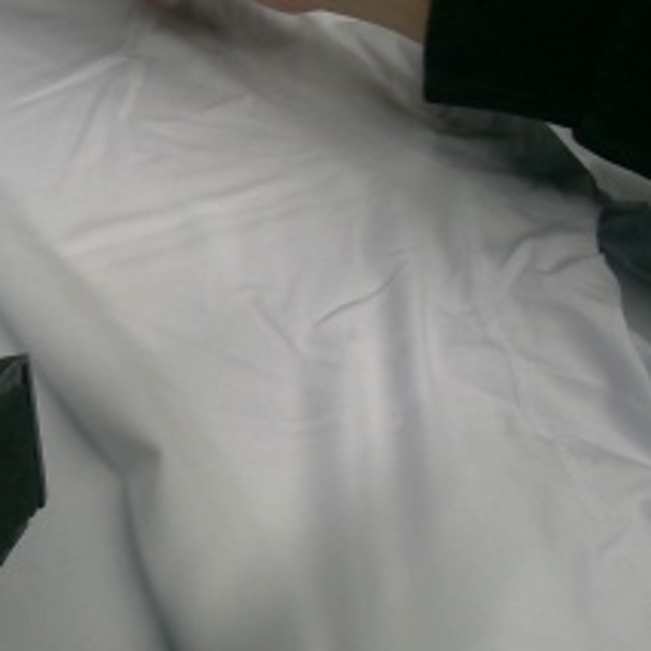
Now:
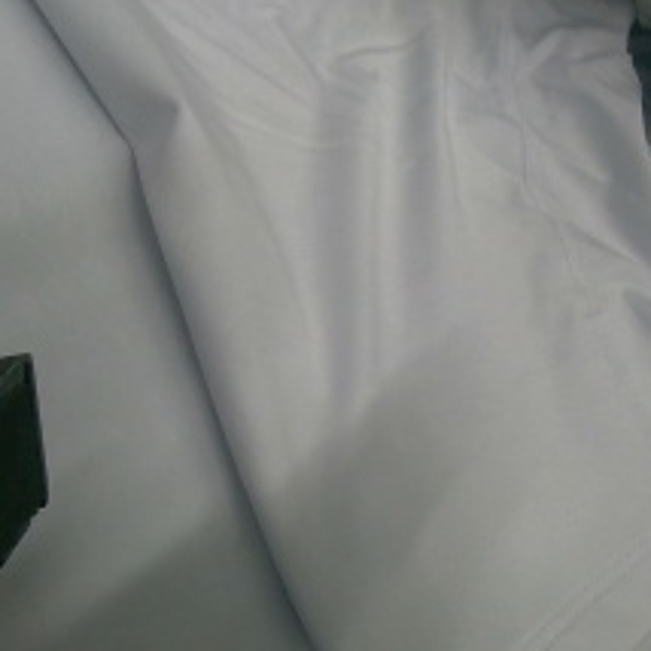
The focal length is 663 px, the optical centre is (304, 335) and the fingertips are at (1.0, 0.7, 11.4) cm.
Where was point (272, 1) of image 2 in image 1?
[247, 283]
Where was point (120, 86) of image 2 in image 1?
[107, 427]
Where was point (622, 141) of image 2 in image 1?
[610, 348]
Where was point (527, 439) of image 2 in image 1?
out of view
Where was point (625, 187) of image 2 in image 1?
[623, 391]
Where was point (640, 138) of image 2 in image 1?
[627, 345]
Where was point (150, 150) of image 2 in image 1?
[139, 493]
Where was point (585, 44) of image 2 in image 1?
[556, 250]
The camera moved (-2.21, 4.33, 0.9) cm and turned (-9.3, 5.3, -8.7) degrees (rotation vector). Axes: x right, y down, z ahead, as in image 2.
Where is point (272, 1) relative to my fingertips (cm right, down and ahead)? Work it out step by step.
Match in image 1: (247, 283)
Lens distortion: small
With the camera's turn undone = (247, 283) rotated by (9.3, -5.3, 8.7) degrees = (199, 158)
Disparity in y = 158 - 1 = 157 px
Pixels from centre = 158 - 335 = -177 px
Depth = (focal length · move down - pixels from centre · move ahead) / disparity = (663 · 4.33 - (-177) · 0.9) / 157 = (2870.79 - (-159.3)) / 157 = 3030.09 / 157 = 19.3 cm
Right of the camera = (x - centre x) · depth / focal length = (272 - 304) · 19.3 / 663 = -0.9 cm
Down from the camera = (y - centre y) · depth / focal length = (1 - 335) · 19.3 / 663 = -9.7 cm
Offset = (right, down, depth) - fingertips = (-0.9, -9.7, 19.3) - (1.0, 0.7, 11.4) = (-1.9, -10.4, 7.9) cm
Is that point where the fingertips would close? no
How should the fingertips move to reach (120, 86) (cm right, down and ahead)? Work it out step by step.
Match in image 1: (107, 427)
Lens distortion: small
With the camera's turn undone = (107, 427) rotated by (9.3, -5.3, 8.7) degrees = (36, 284)
Disparity in y = 284 - 86 = 198 px
Pixels from centre = 284 - 335 = -51 px
Depth = (focal length · move down - pixels from centre · move ahead) / disparity = (663 · 4.33 - (-51) · 0.9) / 198 = (2870.79 - (-45.9)) / 198 = 2916.69 / 198 = 14.7 cm
Right of the camera = (x - centre x) · depth / focal length = (120 - 304) · 14.7 / 663 = -4.1 cm
Down from the camera = (y - centre y) · depth / focal length = (86 - 335) · 14.7 / 663 = -5.5 cm
Offset = (right, down, depth) - fingertips = (-4.1, -5.5, 14.7) - (1.0, 0.7, 11.4) = (-5.1, -6.2, 3.3) cm
Is that point where the fingertips would close? no
